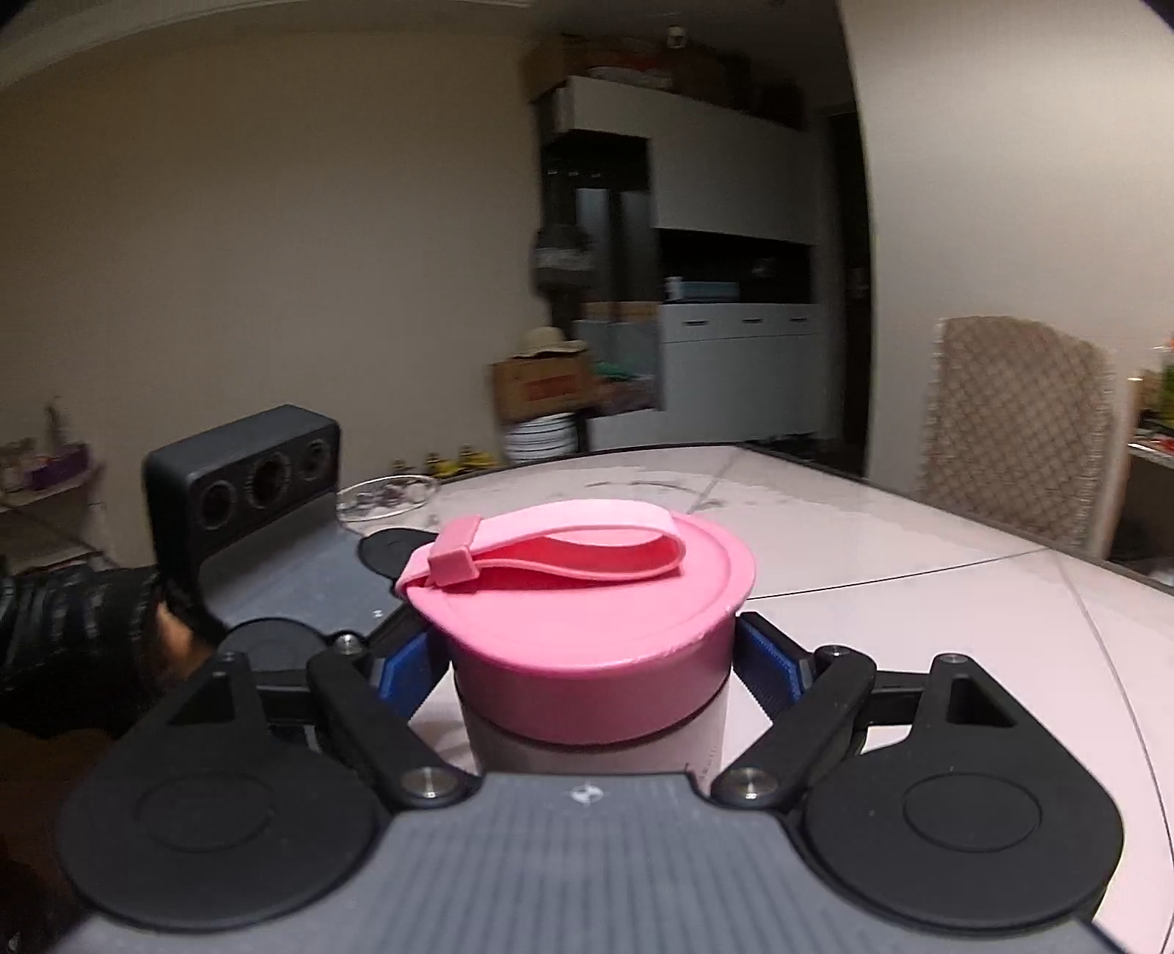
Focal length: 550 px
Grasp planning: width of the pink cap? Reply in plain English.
Close to 0.068 meters.
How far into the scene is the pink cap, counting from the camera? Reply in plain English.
0.117 meters.
